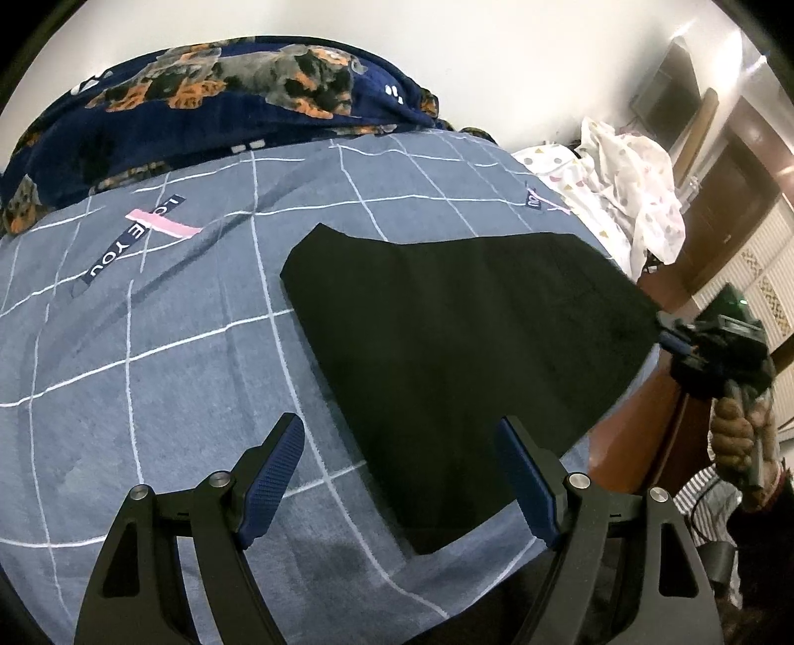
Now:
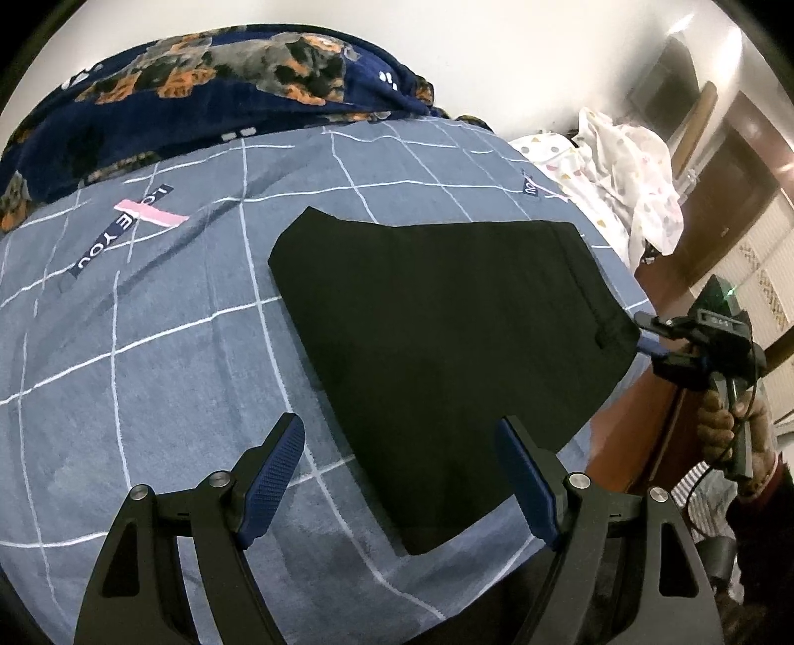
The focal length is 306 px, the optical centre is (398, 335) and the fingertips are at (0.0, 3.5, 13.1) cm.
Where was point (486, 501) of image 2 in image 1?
[487, 505]
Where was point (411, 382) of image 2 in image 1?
[420, 393]
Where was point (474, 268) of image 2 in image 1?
[480, 283]
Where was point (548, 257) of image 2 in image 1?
[552, 268]
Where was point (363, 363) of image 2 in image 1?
[373, 374]
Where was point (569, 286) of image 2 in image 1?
[574, 295]
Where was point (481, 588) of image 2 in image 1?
[484, 589]
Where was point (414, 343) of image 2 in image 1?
[423, 355]
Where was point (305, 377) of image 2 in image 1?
[316, 387]
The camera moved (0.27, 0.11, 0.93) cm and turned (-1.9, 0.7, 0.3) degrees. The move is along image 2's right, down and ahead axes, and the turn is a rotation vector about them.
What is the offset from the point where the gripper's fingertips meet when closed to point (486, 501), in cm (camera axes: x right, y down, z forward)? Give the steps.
Same point in image 1: (487, 505)
Lens distortion: too large to triangulate
Depth by eye ≈ 14.2 cm
Right of the camera ≈ 4.7 cm
Down from the camera ≈ 8.9 cm
Offset = (right, down, depth) - fingertips = (4.7, 8.9, 14.2) - (0.0, 3.5, 13.1) = (4.7, 5.4, 1.1) cm
Between the fingers? no
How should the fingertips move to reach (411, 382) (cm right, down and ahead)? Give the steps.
Same point in image 1: (420, 393)
Lens distortion: small
With the camera's turn undone = (420, 393) rotated by (1.9, -0.7, -0.3) degrees = (416, 382)
Disparity in x = 416 - 411 = 5 px, too small to triangulate
Depth by eye ≈ 17.1 cm
Right of the camera = (x - centre x) × depth / focal length = (411 - 398) × 17.1 / 306 = 0.7 cm
Down from the camera = (y - centre y) × depth / focal length = (382 - 335) × 17.1 / 306 = 2.6 cm
Offset = (right, down, depth) - fingertips = (0.7, 2.6, 17.1) - (0.0, 3.5, 13.1) = (0.7, -0.9, 4.0) cm
Between the fingers? no
